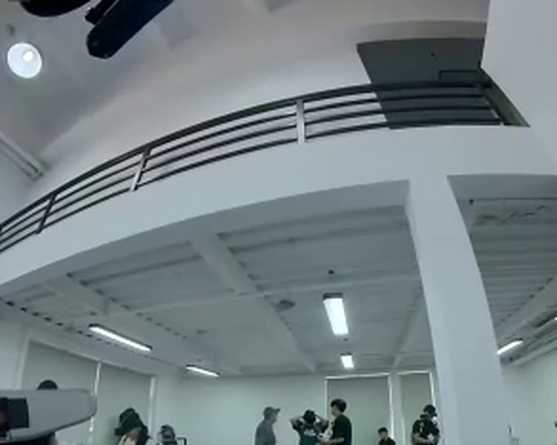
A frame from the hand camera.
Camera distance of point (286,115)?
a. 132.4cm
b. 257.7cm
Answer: b.
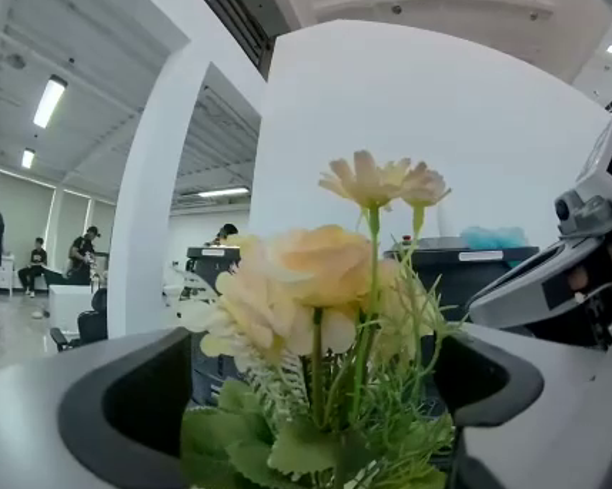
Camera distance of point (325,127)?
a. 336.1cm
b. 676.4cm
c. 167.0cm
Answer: c.
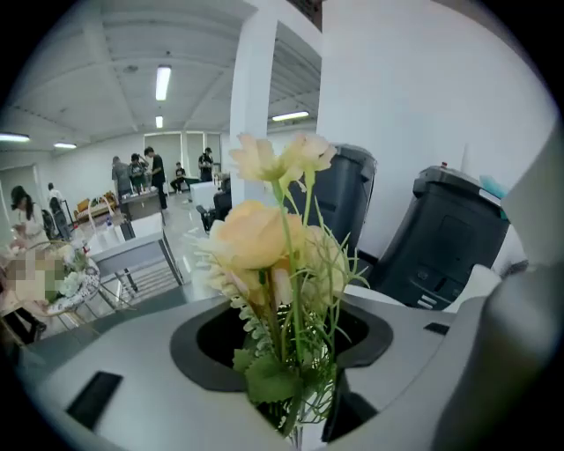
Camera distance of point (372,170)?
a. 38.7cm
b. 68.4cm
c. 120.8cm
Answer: b.
